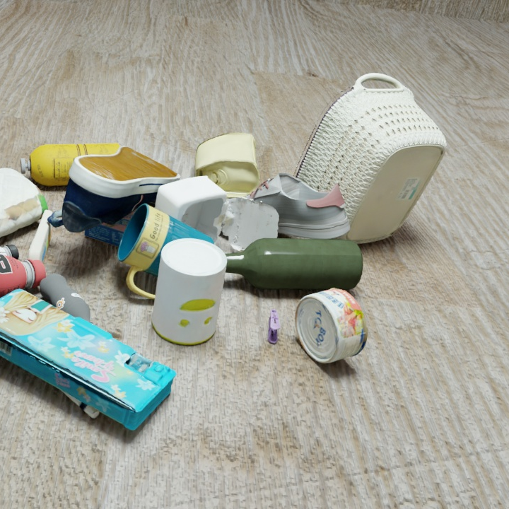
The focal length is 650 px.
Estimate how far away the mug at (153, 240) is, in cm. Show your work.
Opposite edges: (177, 219), (137, 294)
Actual size across the view: about 11.4 cm
Size in the image = sqrt((177 - 137)^2 + (294 - 219)^2) = 85 px
Distance = focal length * actual size / size in the image = 650 * 11.4 / 85 = 87.2 cm
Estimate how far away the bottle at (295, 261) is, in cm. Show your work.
Opposite edges: (227, 262), (363, 265)
Actual size across the view: about 18.9 cm
Size in the image = sqrt((363 - 227)^2 + (265 - 262)^2) = 136 px
Distance = focal length * actual size / size in the image = 650 * 18.9 / 136 = 90.3 cm
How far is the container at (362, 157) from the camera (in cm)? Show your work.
Opposite edges: (445, 136), (344, 238)
Actual size across the view: about 22.2 cm
Size in the image = sqrt((445 - 344)^2 + (238 - 136)^2) = 144 px
Distance = focal length * actual size / size in the image = 650 * 22.2 / 144 = 100.2 cm
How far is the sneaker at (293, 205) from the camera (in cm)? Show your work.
Opposite edges: (248, 197), (348, 221)
Actual size across the view: about 15.6 cm
Size in the image = sqrt((348 - 248)^2 + (221 - 197)^2) = 103 px
Distance = focal length * actual size / size in the image = 650 * 15.6 / 103 = 98.4 cm
